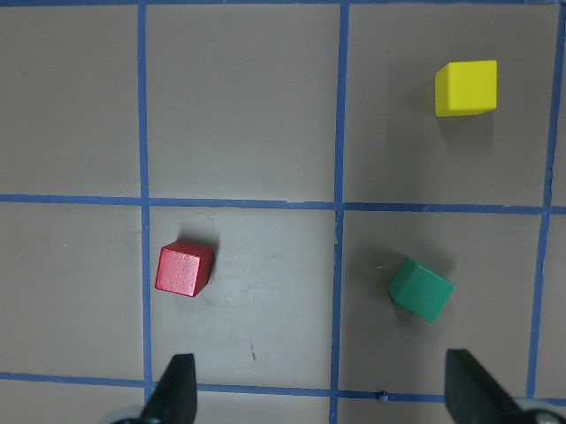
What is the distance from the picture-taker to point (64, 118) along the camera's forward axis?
0.51m

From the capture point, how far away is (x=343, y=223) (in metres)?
0.50

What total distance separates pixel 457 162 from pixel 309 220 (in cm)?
18.7

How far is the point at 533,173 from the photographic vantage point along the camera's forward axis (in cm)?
47.8

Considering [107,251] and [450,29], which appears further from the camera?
[107,251]

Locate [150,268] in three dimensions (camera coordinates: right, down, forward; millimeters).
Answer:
(-170, 70, 519)

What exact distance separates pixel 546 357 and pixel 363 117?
1.206 ft

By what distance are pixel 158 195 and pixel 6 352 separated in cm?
29.9

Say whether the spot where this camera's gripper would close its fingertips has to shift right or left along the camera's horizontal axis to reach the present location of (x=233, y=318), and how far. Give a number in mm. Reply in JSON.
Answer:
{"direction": "left", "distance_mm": 77}

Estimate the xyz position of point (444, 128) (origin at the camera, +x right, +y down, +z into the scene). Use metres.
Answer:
(0.186, -0.100, 0.479)

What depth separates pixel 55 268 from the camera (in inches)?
20.72

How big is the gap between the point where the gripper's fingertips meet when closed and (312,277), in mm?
347

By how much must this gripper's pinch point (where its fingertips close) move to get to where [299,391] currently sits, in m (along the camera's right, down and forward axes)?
(0.005, 0.169, 0.361)

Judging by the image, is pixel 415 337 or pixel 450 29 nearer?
pixel 450 29

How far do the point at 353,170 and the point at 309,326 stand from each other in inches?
7.93

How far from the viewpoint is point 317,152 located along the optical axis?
0.49 meters

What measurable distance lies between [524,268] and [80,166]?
0.56 metres

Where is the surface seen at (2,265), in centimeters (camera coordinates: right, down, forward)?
(-36.7, 6.7, 53.0)

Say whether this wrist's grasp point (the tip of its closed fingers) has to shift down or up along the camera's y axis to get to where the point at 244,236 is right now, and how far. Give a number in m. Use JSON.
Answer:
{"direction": "up", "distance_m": 0.029}

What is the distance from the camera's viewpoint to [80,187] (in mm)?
514

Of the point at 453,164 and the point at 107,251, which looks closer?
the point at 453,164

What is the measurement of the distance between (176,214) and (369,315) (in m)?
0.27

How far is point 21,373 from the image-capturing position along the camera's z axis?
21.41 inches

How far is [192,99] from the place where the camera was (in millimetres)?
494

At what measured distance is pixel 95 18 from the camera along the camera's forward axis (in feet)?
1.61
